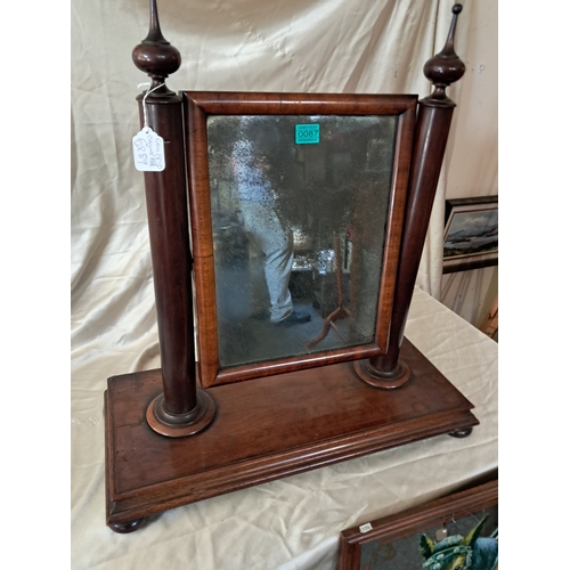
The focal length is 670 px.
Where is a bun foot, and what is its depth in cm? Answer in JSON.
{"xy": [127, 526], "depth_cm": 89.9}
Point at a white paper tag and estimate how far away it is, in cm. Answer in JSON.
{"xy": [148, 151], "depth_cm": 77.9}
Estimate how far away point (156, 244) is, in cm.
83.9
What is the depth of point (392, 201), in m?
0.93
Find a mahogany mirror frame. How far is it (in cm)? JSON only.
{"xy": [203, 217], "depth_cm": 82.7}
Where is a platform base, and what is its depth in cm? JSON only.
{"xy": [266, 432], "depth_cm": 98.9}
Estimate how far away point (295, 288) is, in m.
0.94
